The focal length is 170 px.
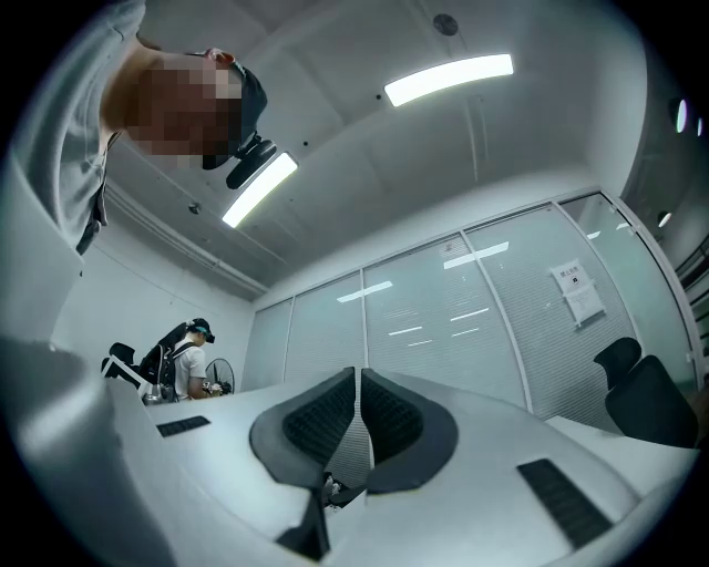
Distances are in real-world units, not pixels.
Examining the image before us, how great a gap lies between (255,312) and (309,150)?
290.2 cm

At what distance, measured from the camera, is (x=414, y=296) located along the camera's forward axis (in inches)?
58.17

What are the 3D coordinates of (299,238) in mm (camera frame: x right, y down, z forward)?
(-1137, -916, 3203)

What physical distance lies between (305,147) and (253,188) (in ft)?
3.351

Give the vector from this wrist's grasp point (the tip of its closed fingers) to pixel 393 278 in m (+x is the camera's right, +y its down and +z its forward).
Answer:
(0.390, -0.112, 1.583)

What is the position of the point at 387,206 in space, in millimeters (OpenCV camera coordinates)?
(453, -1148, 2322)

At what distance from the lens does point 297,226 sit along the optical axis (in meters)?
2.964

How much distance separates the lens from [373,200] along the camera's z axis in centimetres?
254.3

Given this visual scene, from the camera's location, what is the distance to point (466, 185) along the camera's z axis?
68.44 inches

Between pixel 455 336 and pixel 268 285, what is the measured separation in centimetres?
316.1

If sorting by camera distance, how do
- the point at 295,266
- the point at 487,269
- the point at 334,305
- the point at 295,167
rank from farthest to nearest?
the point at 295,266 > the point at 334,305 > the point at 295,167 > the point at 487,269

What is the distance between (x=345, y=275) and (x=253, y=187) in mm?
1466

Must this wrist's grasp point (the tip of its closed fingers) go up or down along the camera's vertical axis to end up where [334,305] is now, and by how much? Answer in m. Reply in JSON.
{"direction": "down", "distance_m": 0.191}

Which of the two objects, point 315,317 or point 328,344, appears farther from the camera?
point 315,317

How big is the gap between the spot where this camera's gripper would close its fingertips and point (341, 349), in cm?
162.0

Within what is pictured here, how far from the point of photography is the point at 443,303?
4.280 feet

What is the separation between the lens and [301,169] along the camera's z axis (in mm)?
2148

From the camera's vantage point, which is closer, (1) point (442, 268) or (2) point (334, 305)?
(1) point (442, 268)

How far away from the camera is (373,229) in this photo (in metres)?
2.214

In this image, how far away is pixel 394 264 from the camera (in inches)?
69.65

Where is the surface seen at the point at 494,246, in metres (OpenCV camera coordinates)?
(1.264, -0.348, 1.263)

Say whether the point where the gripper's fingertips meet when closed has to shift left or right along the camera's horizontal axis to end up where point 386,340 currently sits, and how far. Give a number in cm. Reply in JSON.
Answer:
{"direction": "right", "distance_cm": 26.8}

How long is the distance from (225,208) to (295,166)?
6.875 feet

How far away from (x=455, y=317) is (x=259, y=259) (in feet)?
12.326

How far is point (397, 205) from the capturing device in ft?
7.265

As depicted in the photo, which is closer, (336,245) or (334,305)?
(334,305)

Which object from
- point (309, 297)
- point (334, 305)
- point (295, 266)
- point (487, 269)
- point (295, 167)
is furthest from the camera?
point (295, 266)
